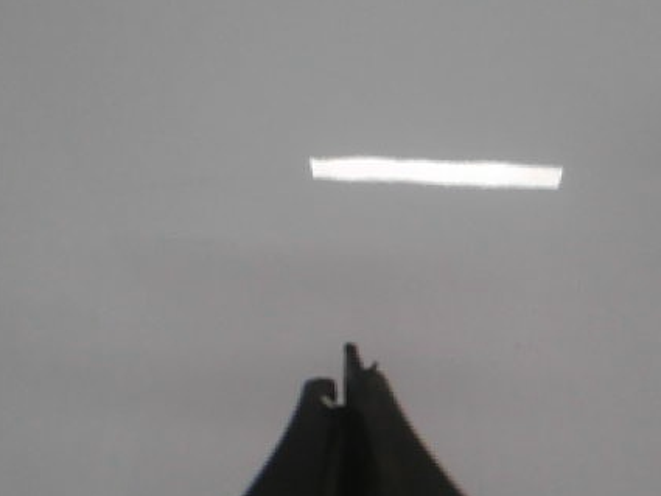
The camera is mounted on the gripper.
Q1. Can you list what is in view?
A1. I can see a plain grey surface, a bright white strip and my dark gripper.

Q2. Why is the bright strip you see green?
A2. It isn't green; it's white.

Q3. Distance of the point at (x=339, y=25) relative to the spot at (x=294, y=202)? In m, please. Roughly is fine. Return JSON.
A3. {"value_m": 0.11}

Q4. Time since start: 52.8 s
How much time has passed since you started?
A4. 52.8 s

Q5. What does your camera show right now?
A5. The view is a blurry, mostly empty grey surface with a glowing strip across its upper part and the dark tips of a gripper at the bottom.

